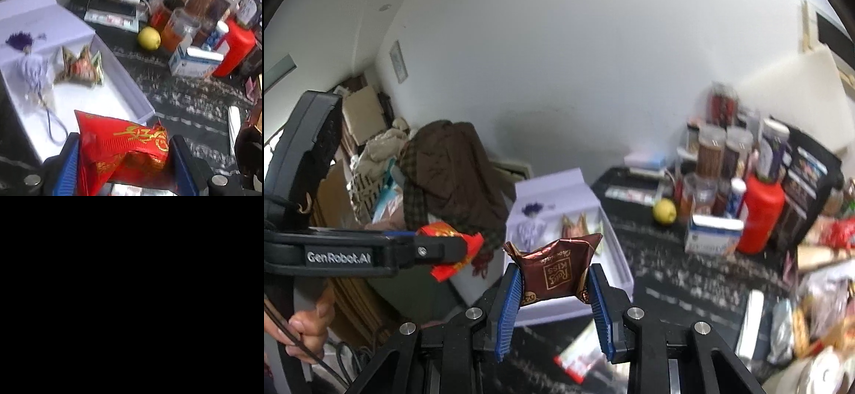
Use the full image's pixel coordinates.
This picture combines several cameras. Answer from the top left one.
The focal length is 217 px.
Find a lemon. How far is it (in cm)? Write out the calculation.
Pixel: (148, 37)
Opposite edges: (138, 33), (160, 44)
Apparent span = √((160 - 138)² + (44 - 33)²) = 25 px
Physical span ≈ 6.3 cm
Distance = focal length · physical span / apparent span = 217 · 6.3 / 25 = 54.7 cm
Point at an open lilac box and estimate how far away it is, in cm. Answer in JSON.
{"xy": [121, 83], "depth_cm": 44.6}
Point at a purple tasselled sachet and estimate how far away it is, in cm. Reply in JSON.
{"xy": [31, 69], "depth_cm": 34.7}
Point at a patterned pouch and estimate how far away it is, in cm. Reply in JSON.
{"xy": [82, 67], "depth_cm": 39.8}
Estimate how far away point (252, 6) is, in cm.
43.4
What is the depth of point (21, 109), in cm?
37.5
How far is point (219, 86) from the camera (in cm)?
56.3
